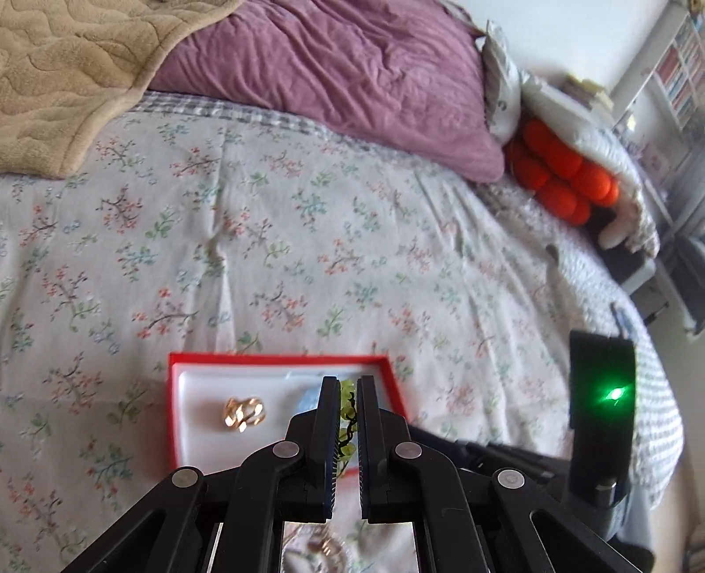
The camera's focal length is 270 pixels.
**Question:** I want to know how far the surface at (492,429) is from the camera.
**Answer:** 33.3 centimeters or so.

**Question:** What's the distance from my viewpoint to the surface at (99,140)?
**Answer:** 28.7 centimeters.

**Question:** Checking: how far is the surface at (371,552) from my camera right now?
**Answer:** Close to 21.1 centimeters.

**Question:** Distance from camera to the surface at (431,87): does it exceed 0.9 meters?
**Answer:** No.

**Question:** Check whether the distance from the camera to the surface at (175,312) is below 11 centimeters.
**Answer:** No.

